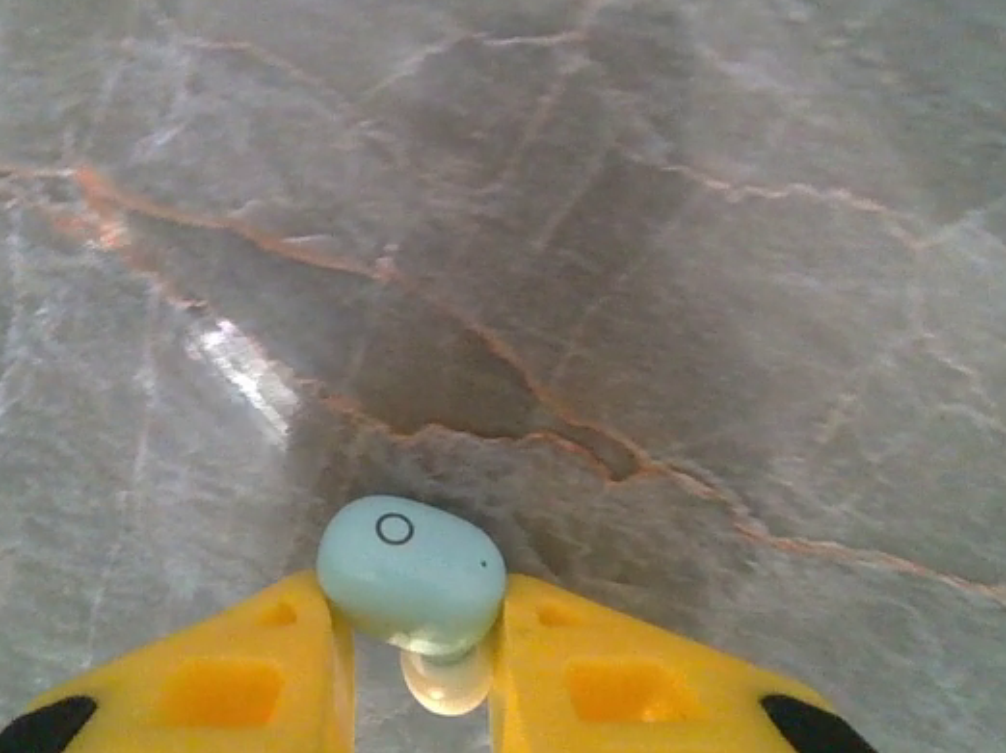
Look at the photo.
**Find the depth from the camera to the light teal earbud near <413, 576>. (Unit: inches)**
3.3 inches.

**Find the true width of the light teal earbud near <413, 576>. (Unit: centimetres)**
2.1 centimetres.

